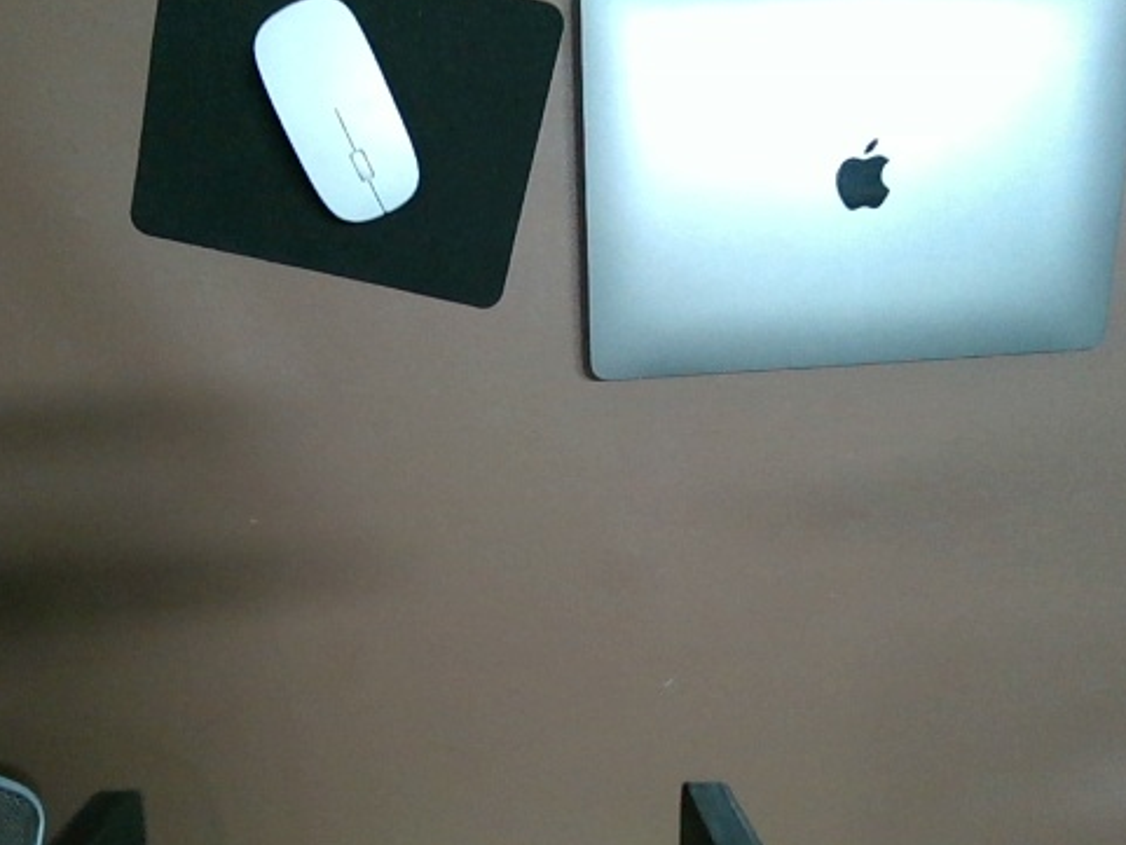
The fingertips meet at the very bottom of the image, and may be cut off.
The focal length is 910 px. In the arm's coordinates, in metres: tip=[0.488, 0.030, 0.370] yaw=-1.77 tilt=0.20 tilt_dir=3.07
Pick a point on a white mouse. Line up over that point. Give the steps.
White mouse: at (319, 69)
Spot straight below the gripper: (439, 388)
Offset right in the picture ≈ -0.054 m
Offset up in the picture ≈ 0.170 m
Picture right, in the arm's axes = (cos(yaw), sin(yaw)) = (cos(-1.77), sin(-1.77)) = (-0.198, -0.980)
Picture up, in the arm's axes = (-sin(yaw), cos(yaw)) = (0.980, -0.198)
Move = offset right * picture right + offset up * picture up = -0.054 * (-0.198, -0.980) + 0.170 * (0.980, -0.198) = (0.177, 0.019) m
Target = tip + move = (0.488, 0.030) + (0.177, 0.019) = (0.665, 0.049) m
Length of the move = sqrt(0.177^2 + 0.019^2) = 0.178 m
Lined up to begin with (within 0.02 m)? 0.178 >= 0.02, so no
